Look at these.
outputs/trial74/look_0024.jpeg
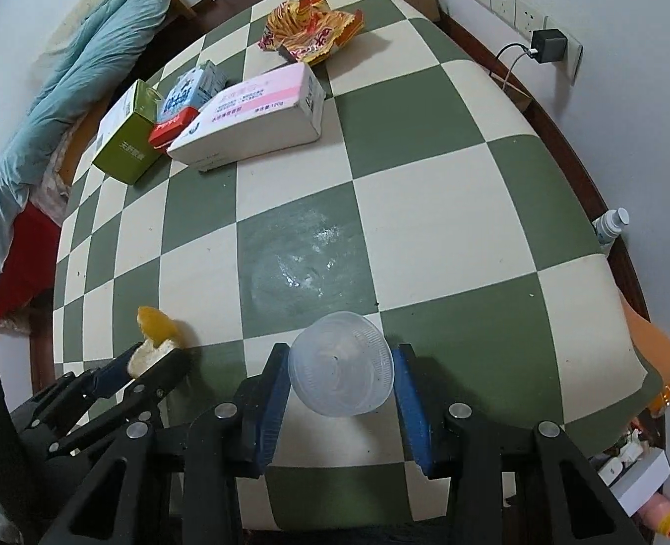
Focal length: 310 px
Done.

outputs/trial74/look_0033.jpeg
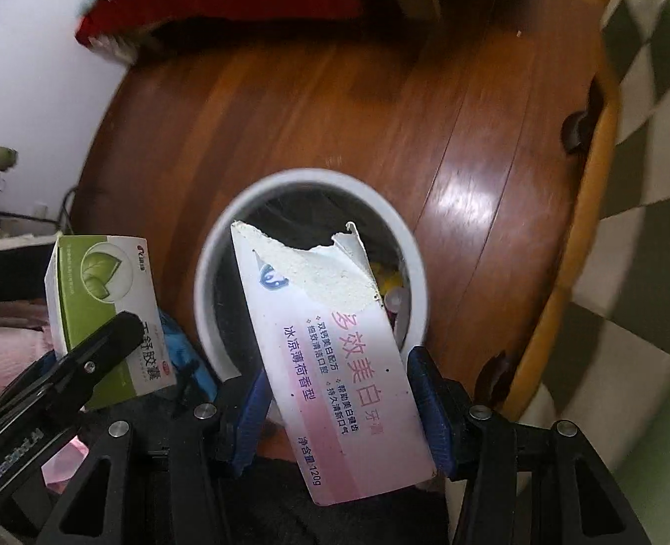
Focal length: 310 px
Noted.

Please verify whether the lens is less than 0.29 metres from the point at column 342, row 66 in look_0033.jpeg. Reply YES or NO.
NO
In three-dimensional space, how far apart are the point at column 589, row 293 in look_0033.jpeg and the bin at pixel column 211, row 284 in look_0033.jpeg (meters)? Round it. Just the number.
0.36
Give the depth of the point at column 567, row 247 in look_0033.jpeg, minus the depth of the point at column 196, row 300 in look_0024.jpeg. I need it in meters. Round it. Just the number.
0.04
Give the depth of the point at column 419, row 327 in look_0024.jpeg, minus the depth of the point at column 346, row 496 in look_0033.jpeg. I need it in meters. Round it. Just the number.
0.05
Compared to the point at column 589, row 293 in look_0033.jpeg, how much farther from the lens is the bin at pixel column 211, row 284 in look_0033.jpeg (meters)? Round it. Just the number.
0.16
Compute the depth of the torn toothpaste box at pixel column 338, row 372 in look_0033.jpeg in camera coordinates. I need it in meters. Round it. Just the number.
0.09
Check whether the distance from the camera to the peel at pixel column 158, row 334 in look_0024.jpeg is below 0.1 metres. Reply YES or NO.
NO
